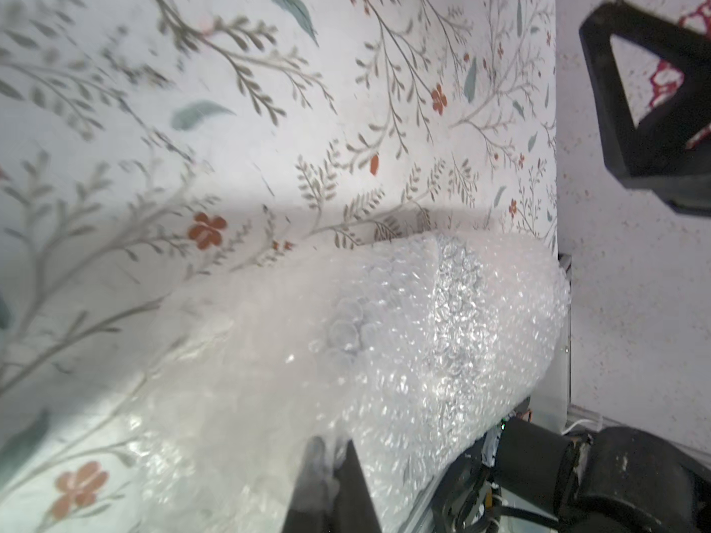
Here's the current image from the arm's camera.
Q1. In this picture, how far from the camera is the spot at pixel (644, 169) (cm)?
A1. about 18 centimetres

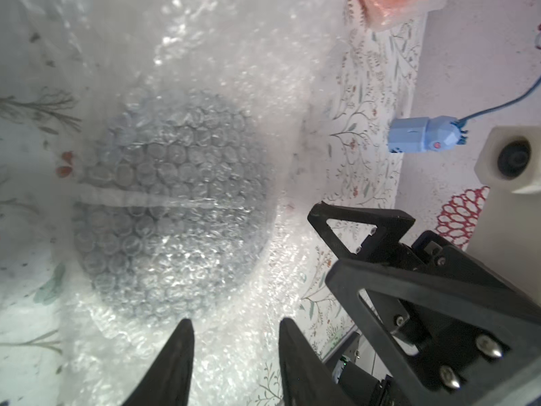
Q2. In this picture, how far from the camera is the spot at pixel (295, 70) (cm)?
A2. about 21 centimetres

